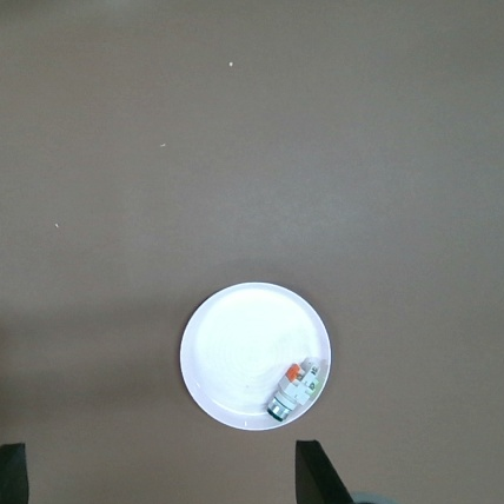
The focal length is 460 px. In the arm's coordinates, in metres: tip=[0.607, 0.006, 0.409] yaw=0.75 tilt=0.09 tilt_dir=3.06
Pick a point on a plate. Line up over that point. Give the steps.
Plate: at (254, 329)
Spot straight below the gripper: (199, 317)
Gap right in the picture ≈ 0.068 m
Gap up in the picture ≈ -0.016 m
Picture right, in the arm's axes = (cos(yaw), sin(yaw)) = (cos(0.75), sin(0.75)) = (0.732, 0.682)
Picture up, in the arm's axes = (-sin(yaw), cos(yaw)) = (-0.682, 0.732)
Move = gap right × picture right + gap up × picture up = 0.068 × (0.732, 0.682) + (-0.016) × (-0.682, 0.732) = (0.061, 0.035) m
New position = tip + move = (0.607, 0.006) + (0.061, 0.035) = (0.668, 0.041) m
Distance to move = √(0.061² + 0.035²) = 0.070 m
Already lined up (within 0.02 m)? 0.070 ≥ 0.02, so no
